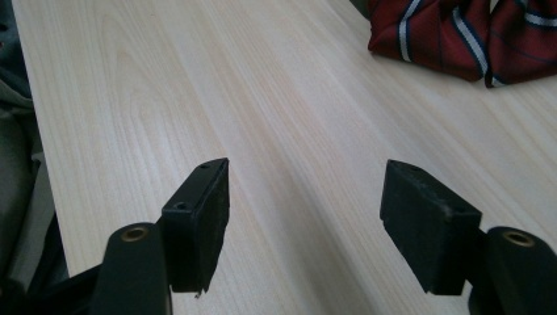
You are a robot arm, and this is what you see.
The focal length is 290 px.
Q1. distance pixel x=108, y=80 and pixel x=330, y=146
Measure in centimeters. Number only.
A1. 16.1

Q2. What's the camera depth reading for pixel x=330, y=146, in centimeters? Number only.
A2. 16.5

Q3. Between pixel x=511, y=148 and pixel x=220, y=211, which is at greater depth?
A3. pixel x=511, y=148

